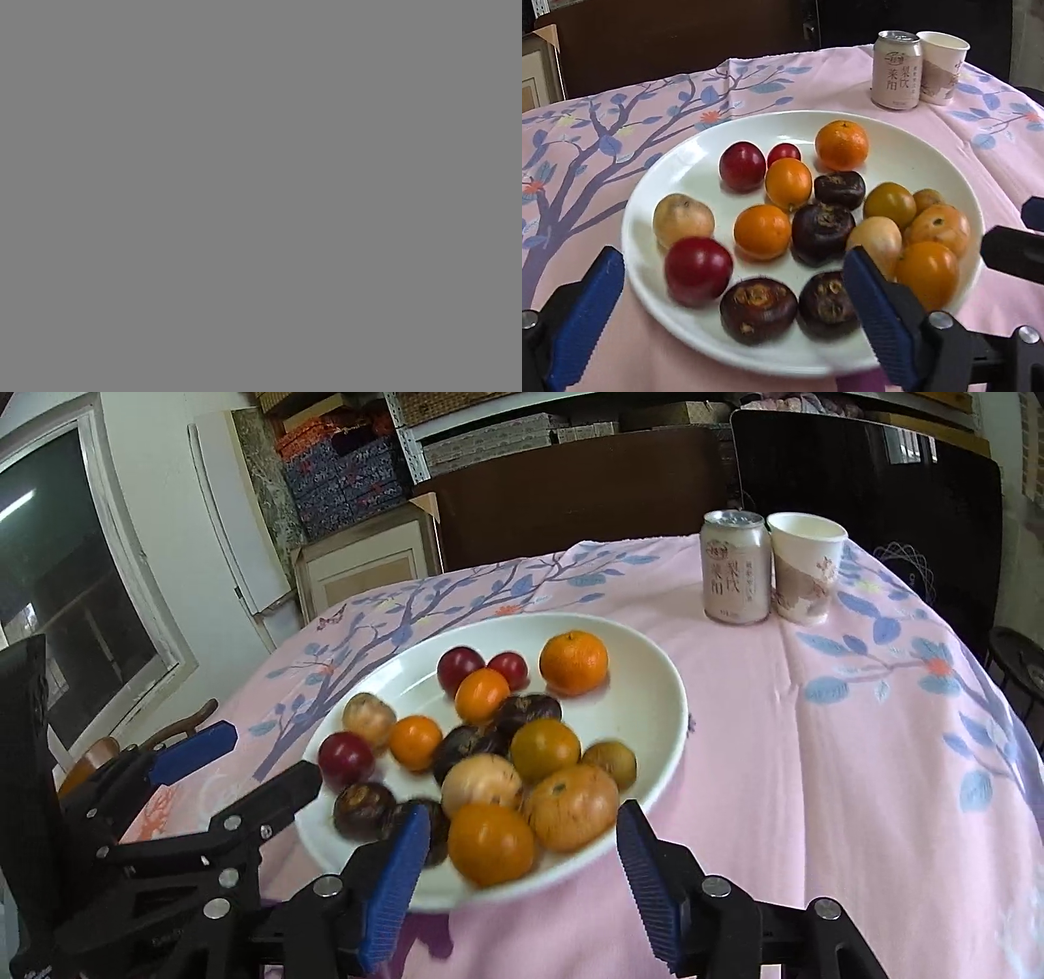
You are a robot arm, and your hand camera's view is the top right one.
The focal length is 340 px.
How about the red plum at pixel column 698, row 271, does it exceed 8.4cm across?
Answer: No
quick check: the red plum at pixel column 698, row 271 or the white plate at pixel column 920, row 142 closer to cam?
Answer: That would be the red plum.
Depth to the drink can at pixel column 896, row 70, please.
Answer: 35.6cm.
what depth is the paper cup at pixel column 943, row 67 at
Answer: The depth is 34.9cm.
